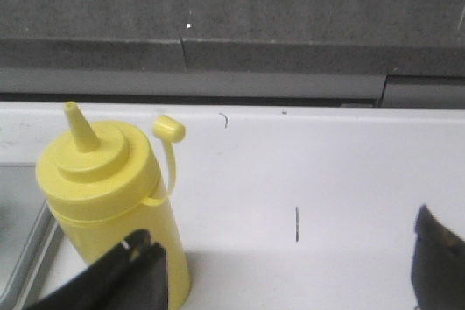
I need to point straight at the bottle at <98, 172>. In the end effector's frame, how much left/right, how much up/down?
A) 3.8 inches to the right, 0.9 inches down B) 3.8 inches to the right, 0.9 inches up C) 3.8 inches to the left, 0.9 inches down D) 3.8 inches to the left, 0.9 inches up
C) 3.8 inches to the left, 0.9 inches down

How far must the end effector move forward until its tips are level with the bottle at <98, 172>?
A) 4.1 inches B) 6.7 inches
A) 4.1 inches

